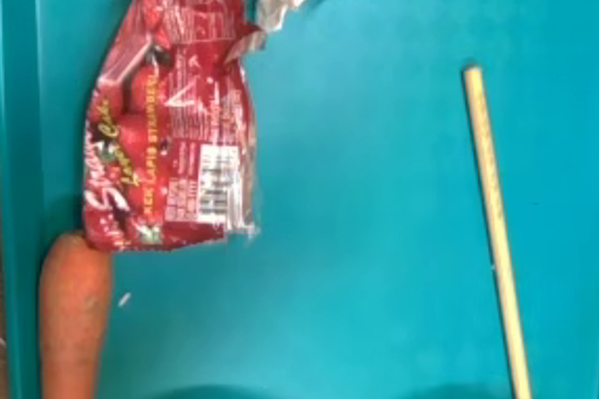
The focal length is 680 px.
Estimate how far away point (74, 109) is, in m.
0.292
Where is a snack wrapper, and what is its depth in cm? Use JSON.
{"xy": [170, 130], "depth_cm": 28.0}
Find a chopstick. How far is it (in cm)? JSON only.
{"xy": [474, 86], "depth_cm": 31.6}
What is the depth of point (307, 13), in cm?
30.3
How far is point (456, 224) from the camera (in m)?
0.326
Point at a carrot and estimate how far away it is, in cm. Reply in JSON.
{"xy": [76, 270], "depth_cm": 27.7}
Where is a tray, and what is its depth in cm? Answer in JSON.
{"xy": [303, 360], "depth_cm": 32.5}
